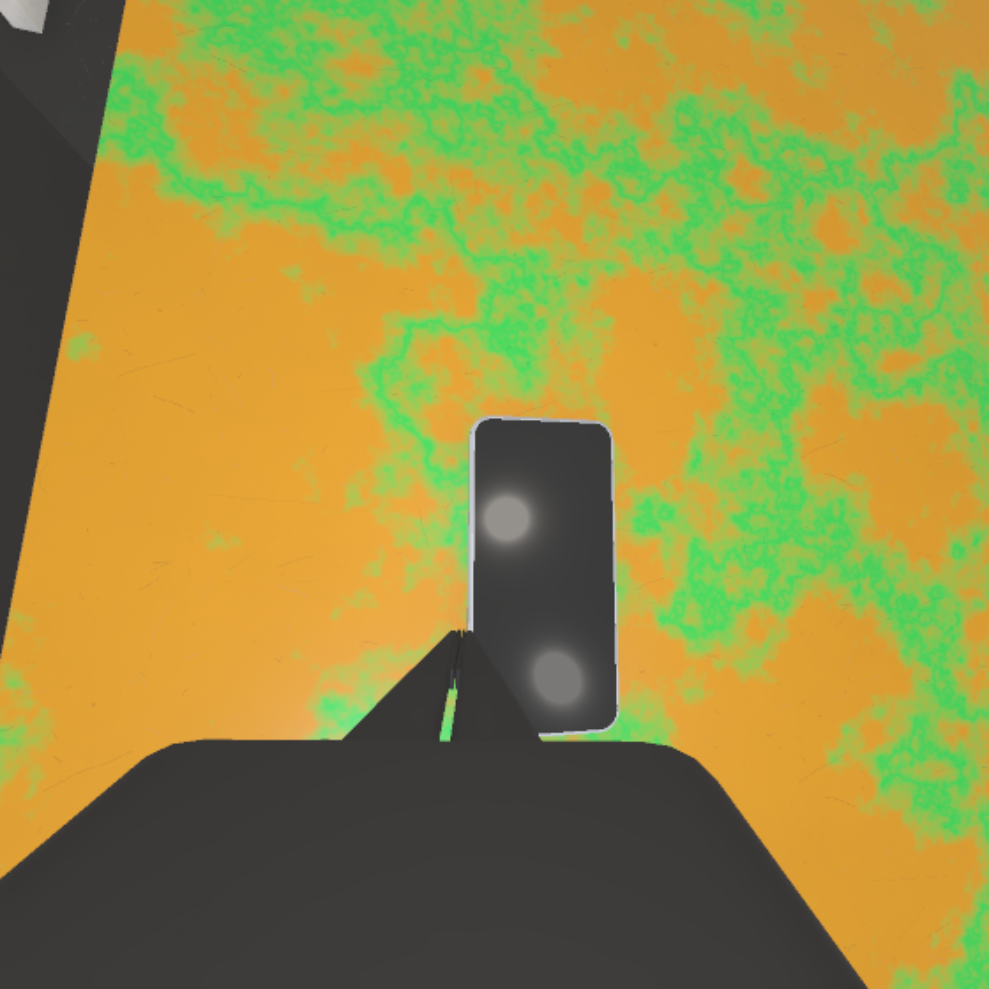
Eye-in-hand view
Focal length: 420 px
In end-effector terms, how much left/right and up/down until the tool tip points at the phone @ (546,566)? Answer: Roughly 0.037 m right and 0.018 m up.
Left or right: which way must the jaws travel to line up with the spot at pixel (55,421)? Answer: Left for the spot at pixel (55,421).
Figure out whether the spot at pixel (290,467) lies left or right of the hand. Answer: From what I can see, left.
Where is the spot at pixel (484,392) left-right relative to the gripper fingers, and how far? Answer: 0.008 m right to line up with the spot at pixel (484,392).
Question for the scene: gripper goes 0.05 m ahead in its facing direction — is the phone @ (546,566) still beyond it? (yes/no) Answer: no
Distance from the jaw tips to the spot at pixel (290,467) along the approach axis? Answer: About 0.035 m.
